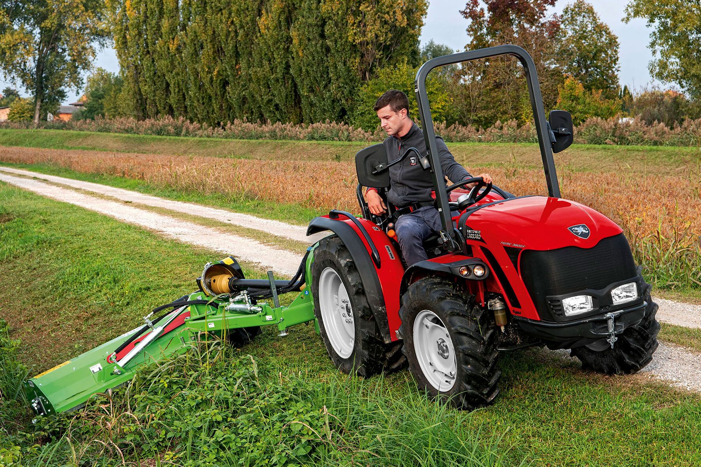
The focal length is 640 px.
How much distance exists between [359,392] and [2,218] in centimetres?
1111

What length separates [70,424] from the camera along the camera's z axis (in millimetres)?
4387

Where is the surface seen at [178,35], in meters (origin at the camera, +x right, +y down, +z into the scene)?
(-10.54, -12.13, 39.00)

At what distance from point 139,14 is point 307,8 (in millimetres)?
14883

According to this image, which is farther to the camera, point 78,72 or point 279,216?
point 78,72

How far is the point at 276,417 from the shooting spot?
3.95 meters

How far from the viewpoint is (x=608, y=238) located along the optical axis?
3.76 meters

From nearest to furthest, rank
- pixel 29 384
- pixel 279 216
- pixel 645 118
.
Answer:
1. pixel 29 384
2. pixel 279 216
3. pixel 645 118

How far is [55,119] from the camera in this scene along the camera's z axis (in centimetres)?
5622

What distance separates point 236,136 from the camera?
34.1 m

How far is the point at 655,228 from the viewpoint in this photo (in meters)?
7.88

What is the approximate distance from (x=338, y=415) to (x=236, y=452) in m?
0.66

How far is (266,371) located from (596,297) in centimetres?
254

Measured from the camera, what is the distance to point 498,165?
60.7 feet

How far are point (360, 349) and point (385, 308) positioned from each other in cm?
39

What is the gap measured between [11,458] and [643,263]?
664 cm

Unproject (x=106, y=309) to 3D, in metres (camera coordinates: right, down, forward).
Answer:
(-2.88, 0.90, 7.54)

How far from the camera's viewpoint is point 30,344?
693 centimetres

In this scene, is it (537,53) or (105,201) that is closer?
(105,201)

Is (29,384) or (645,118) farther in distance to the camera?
(645,118)

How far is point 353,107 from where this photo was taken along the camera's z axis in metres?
31.6

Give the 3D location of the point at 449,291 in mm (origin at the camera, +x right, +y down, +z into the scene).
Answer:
(605, 355, 3891)

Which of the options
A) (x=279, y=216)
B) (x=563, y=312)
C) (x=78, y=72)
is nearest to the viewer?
(x=563, y=312)
